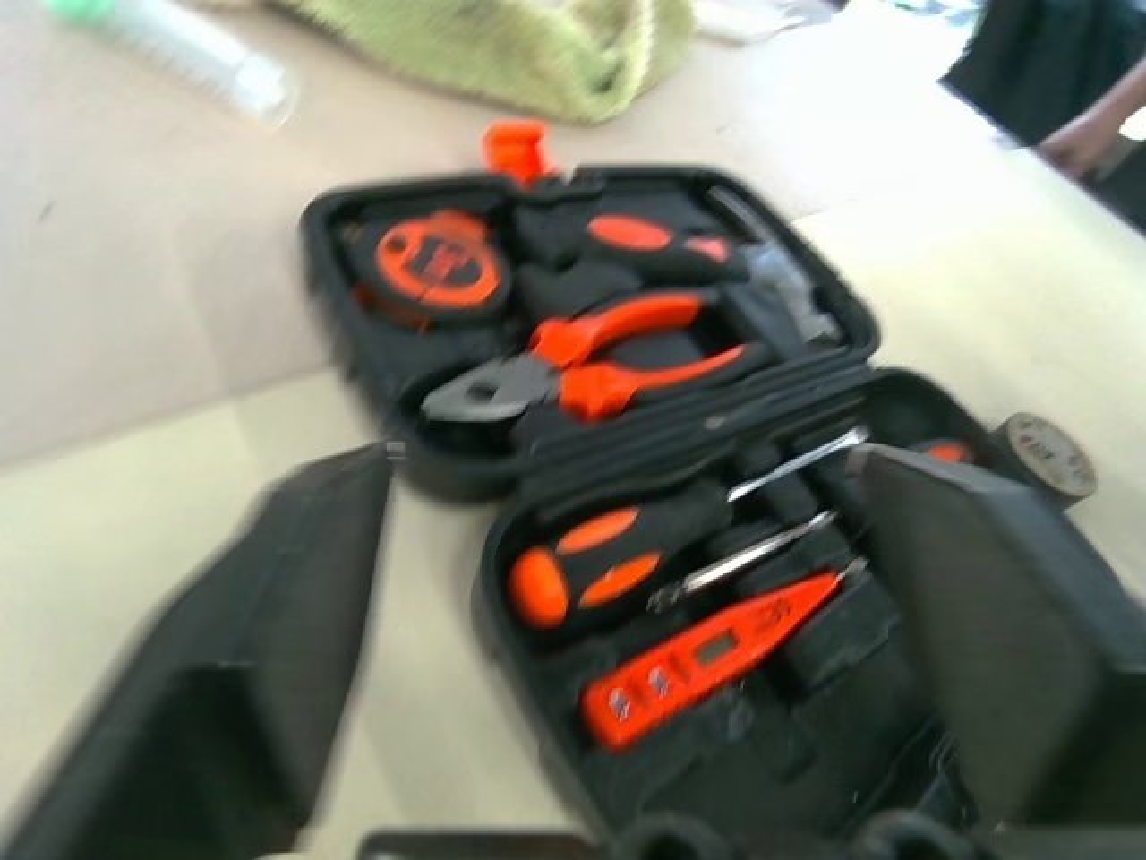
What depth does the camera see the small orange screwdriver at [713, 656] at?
20.3 centimeters
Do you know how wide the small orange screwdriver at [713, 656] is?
1.8 centimeters
